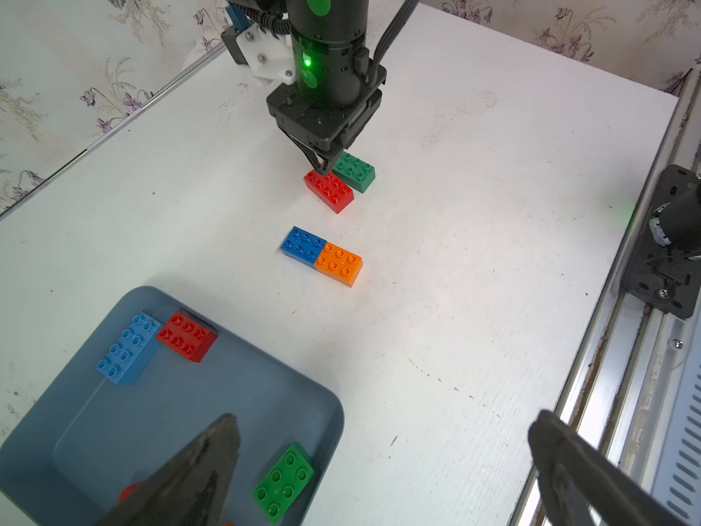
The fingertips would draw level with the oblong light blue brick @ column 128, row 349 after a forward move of 17.7 centimeters.
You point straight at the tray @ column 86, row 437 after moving 30.5 centimeters to the left and 19.7 centimeters down.
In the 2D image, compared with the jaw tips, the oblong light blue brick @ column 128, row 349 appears higher.
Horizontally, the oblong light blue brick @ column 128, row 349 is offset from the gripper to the left.
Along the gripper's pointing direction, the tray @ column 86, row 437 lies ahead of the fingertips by 12.7 centimeters.
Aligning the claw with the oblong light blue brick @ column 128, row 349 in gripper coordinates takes 27.5 centimeters to the left and 13.3 centimeters down.
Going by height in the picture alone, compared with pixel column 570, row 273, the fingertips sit lower.
